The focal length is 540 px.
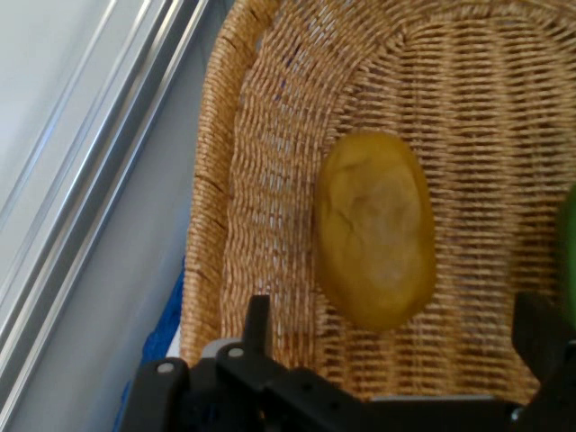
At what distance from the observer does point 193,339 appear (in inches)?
9.08

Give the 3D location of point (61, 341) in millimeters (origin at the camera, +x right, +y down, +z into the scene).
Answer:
(-189, 105, 457)

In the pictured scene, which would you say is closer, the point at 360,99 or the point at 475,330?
the point at 475,330

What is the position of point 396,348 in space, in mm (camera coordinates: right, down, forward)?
(53, 66, 269)

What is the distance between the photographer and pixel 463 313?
264 millimetres

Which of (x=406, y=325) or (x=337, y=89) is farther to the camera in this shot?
(x=337, y=89)

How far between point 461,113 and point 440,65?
32 millimetres

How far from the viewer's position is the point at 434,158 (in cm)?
29.1

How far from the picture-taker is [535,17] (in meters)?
0.295

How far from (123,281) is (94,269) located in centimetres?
4.8

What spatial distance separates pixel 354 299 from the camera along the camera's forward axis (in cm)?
23.6

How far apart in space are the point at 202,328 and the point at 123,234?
0.883 ft

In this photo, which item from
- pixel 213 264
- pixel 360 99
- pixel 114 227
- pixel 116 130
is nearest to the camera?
pixel 213 264

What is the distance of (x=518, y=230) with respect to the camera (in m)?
0.269

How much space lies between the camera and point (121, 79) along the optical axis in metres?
0.414

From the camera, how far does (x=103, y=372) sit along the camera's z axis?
20.75 inches

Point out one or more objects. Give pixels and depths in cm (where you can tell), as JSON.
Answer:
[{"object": "pepper", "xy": [569, 244]}, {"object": "potato", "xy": [374, 225], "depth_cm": 23.6}]

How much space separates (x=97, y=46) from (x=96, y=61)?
0.013 metres
